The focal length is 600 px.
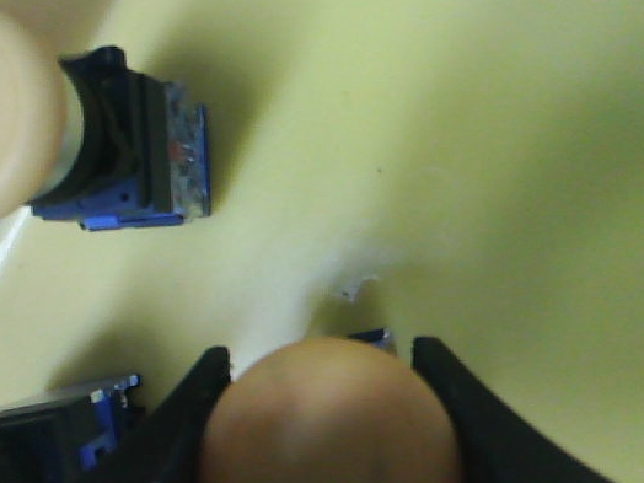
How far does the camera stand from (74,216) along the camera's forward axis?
13.3cm

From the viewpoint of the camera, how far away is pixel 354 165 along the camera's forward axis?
0.529 feet

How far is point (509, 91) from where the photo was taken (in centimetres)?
15.4

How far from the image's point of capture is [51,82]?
98 millimetres

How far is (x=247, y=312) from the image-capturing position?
166mm

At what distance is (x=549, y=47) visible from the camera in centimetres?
15.2

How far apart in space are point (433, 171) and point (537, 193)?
0.087ft

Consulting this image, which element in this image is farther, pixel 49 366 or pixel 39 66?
pixel 49 366

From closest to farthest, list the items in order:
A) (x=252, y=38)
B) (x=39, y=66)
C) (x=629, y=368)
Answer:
(x=39, y=66) < (x=629, y=368) < (x=252, y=38)

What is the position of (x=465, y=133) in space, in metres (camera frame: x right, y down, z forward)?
(0.037, -0.028, 0.156)

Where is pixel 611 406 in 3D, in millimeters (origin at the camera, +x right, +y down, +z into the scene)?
(69, 39, 146)

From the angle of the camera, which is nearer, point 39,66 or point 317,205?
point 39,66

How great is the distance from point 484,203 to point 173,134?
0.079m

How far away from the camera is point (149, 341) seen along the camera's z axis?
172mm

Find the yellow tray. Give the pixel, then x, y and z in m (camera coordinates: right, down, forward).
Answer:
[518, 128], at (0.050, -0.029, 0.153)

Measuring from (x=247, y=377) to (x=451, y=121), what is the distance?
0.096 m

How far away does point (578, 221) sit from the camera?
149 millimetres

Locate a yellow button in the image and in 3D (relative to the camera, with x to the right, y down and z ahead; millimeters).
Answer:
(332, 441), at (1, 27, 82)

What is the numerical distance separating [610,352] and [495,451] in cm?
8.5
